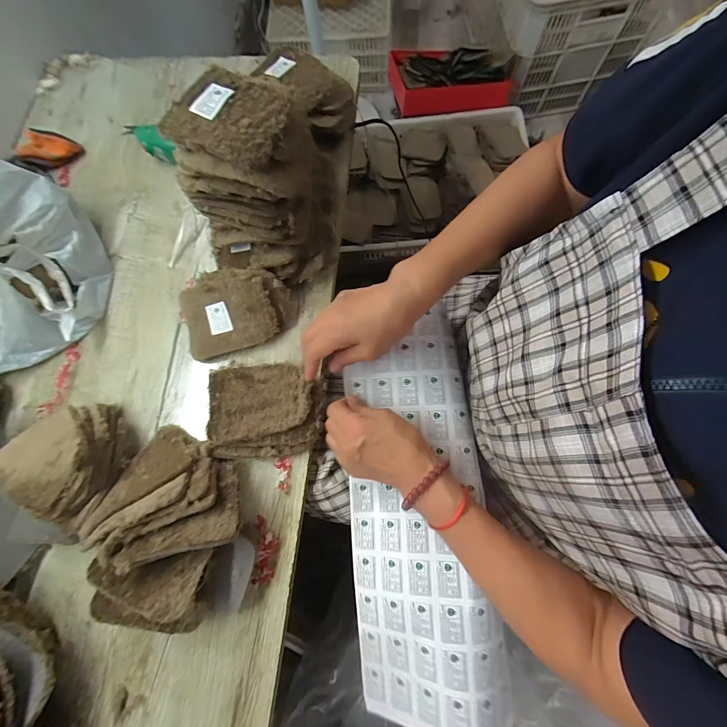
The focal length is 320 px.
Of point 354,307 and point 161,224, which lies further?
point 161,224

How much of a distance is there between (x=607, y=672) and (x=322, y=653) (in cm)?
52.7

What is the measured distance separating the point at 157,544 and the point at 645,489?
0.40 metres

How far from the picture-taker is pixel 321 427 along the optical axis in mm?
399

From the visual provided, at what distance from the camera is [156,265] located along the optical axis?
0.50 meters

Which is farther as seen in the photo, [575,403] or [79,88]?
[79,88]

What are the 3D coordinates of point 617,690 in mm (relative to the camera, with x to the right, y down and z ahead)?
(179, 231, 228)

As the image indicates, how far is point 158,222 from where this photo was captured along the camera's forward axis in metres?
0.53

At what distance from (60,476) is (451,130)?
1.16m

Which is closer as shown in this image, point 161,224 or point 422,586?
point 422,586

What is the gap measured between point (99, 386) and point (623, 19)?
1550 millimetres

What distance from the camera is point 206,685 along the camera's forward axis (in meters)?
0.35

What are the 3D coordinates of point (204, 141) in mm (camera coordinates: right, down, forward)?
(-155, -216, 314)

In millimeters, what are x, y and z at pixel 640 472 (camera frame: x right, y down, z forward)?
(133, 52, 154)

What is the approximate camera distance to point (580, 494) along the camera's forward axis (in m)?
0.19

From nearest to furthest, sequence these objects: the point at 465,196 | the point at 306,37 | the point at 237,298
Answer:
the point at 237,298
the point at 465,196
the point at 306,37

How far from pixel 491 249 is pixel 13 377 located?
2.227ft

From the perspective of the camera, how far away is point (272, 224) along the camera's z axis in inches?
15.16

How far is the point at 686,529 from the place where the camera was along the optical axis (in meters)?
0.14

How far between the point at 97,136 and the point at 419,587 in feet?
2.90

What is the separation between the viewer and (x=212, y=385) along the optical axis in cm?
41.2

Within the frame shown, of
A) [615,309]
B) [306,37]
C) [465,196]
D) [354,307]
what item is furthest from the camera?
[306,37]

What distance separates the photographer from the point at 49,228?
44.8 centimetres
